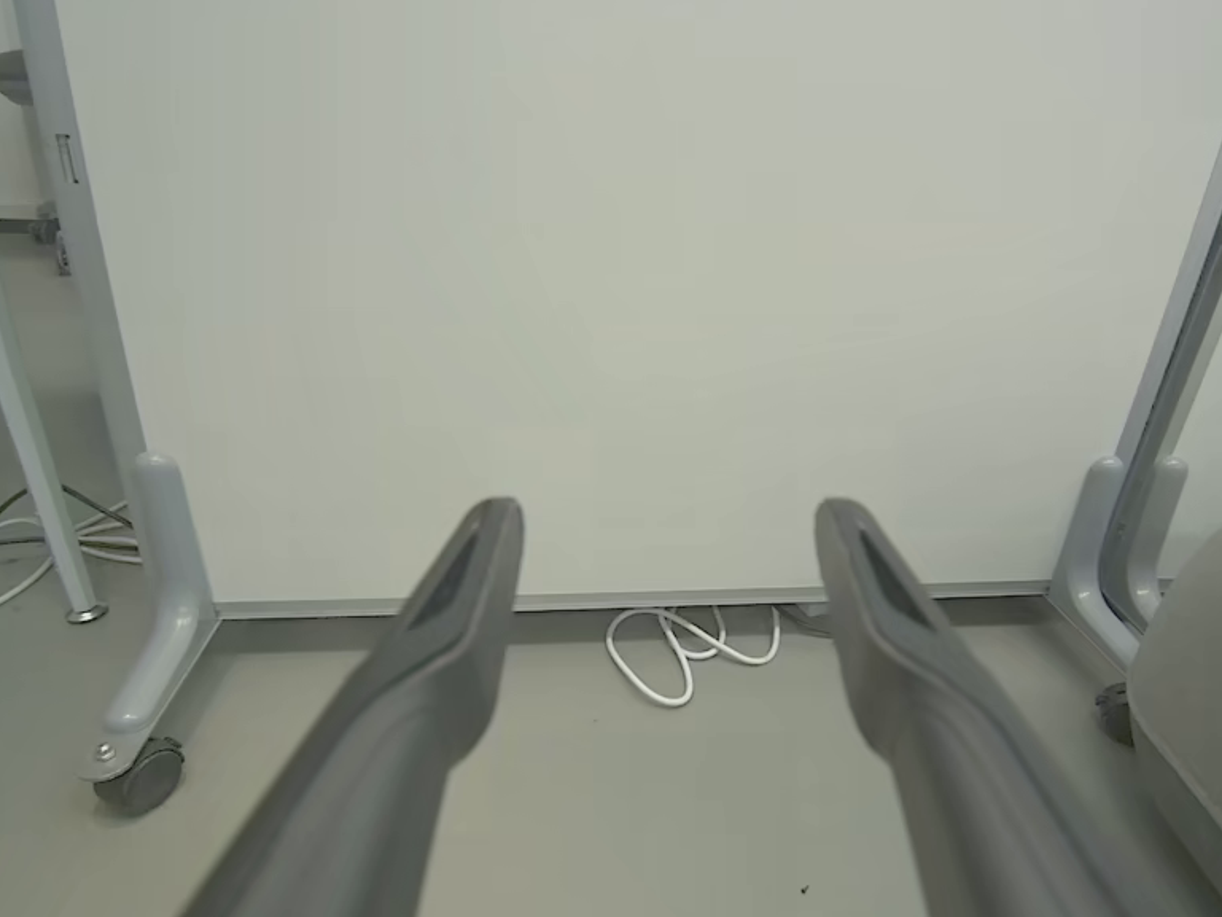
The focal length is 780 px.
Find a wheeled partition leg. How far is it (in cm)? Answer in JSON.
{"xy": [132, 763], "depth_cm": 61.6}
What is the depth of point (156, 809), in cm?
63.6
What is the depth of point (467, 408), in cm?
70.7
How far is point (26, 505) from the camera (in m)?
1.014
